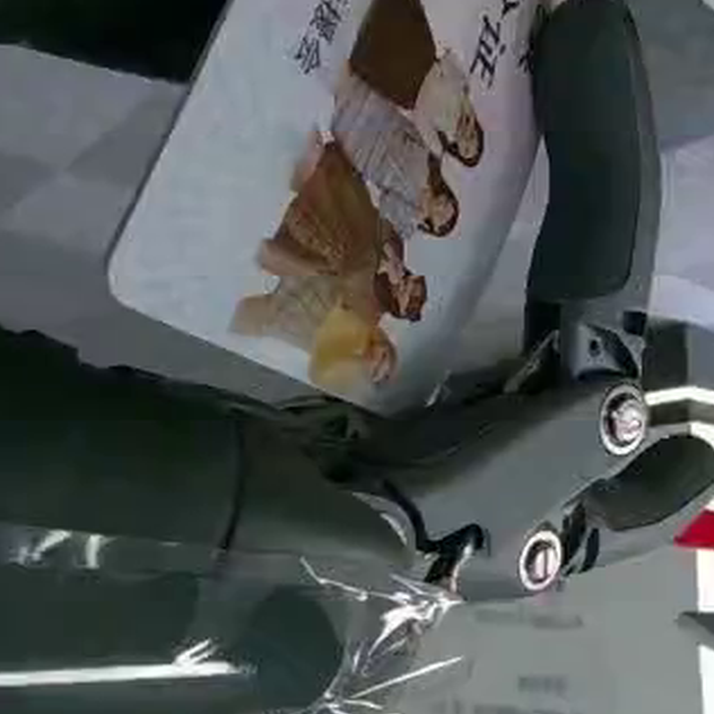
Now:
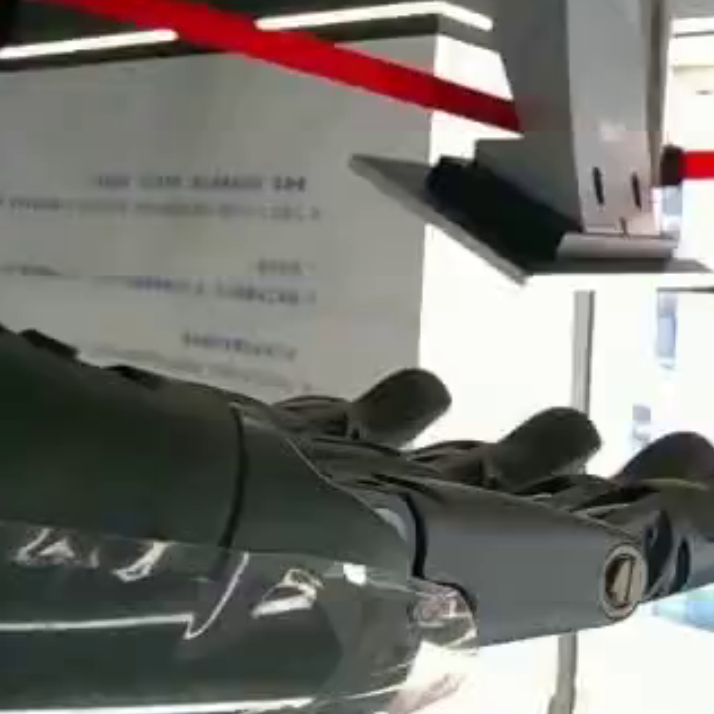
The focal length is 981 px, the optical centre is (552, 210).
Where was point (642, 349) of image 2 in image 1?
out of view
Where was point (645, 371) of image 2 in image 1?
out of view
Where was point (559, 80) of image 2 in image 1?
out of view
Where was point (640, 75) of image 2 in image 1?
out of view
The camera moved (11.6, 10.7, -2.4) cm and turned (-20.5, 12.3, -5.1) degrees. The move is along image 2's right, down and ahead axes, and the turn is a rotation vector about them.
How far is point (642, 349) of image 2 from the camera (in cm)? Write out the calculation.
Match in image 1: out of view, so can't triangulate
Depth ≈ 378.8 cm
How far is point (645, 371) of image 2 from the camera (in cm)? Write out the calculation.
Match in image 1: out of view, so can't triangulate
Depth ≈ 378.5 cm
